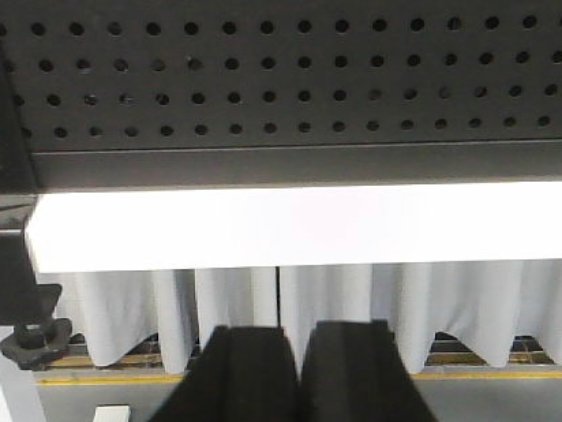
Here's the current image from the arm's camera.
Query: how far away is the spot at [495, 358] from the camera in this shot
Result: 133.2 centimeters
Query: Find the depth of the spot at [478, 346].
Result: 134.5 centimeters
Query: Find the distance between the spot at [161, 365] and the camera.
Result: 134.7 centimeters
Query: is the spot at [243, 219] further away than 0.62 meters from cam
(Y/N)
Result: N
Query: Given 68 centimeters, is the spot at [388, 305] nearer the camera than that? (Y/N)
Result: N
